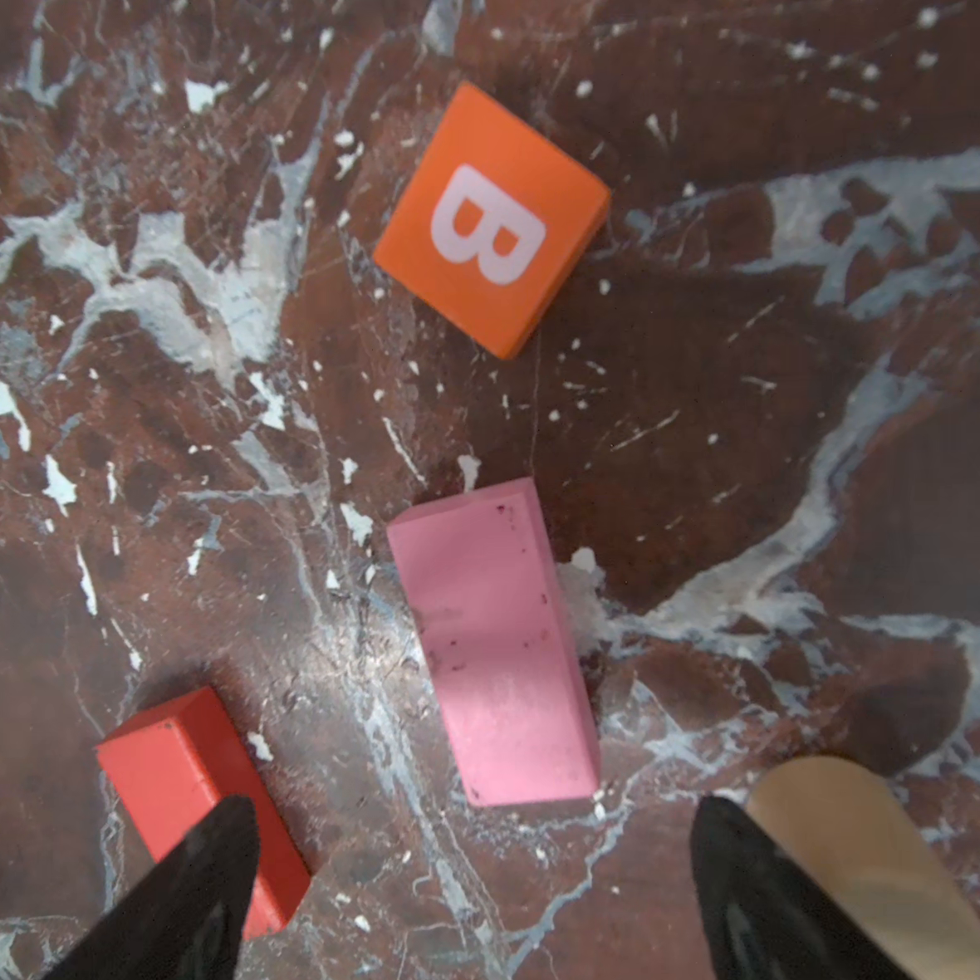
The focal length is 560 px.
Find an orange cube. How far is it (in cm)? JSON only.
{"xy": [489, 217], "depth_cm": 9.3}
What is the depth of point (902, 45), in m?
0.09
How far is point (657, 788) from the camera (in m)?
0.13
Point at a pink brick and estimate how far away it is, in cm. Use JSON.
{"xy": [493, 642], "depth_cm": 11.2}
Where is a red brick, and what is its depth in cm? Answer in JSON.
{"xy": [192, 777], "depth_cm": 13.9}
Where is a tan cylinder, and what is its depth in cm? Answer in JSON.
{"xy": [869, 870], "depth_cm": 9.1}
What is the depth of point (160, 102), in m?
0.12
